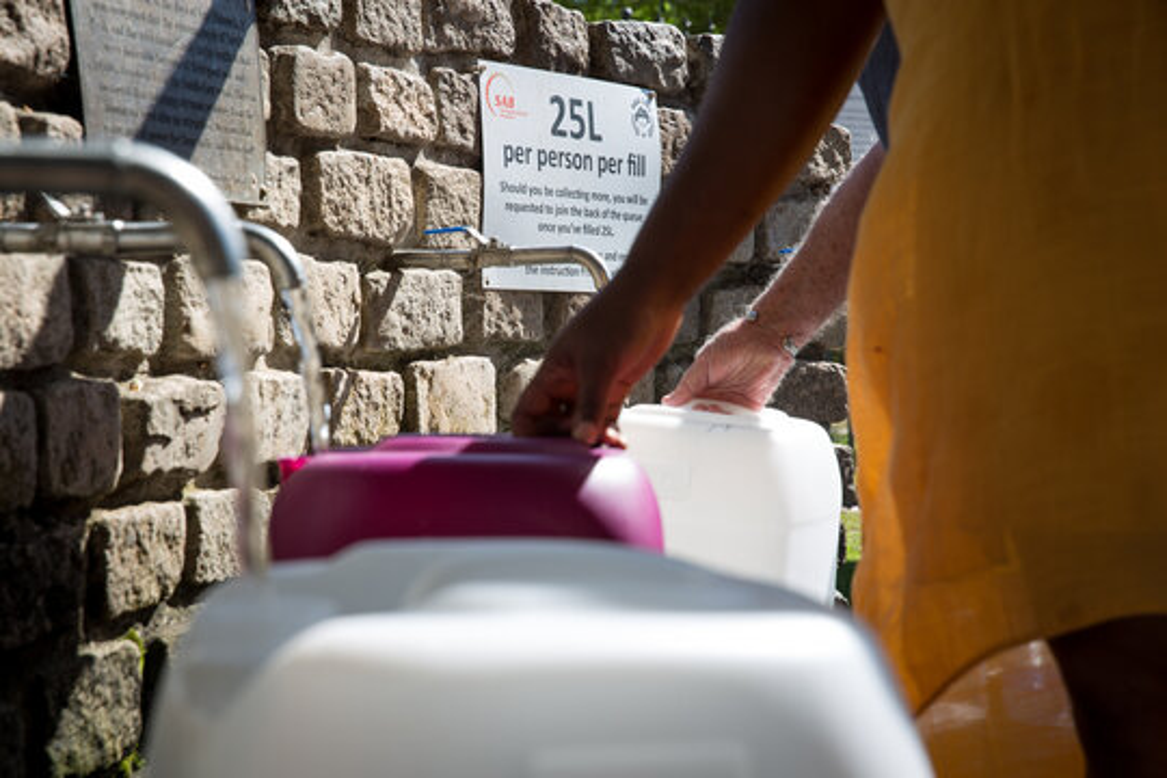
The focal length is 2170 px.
How far from the camera would you say the pink plastic container near column 461, row 495 is? 1.81 m
Estimate depth: the white sign near column 565, row 169. 4.29 m
In three-dimensional space, how far apart are the stone block near column 78, row 437 and the white sign near column 565, row 169? 1.59 m
camera to the stone block near column 78, row 437 distance pls 2.92 m
Which object lies further away from the lens, the white jerry can near column 744, row 491 or the spot at column 117, row 539? the spot at column 117, row 539
Give the depth of the spot at column 1029, row 604 relative to the camera. 1.72 m
Need depth of the spot at column 977, row 227 from the camera. 1.77 m
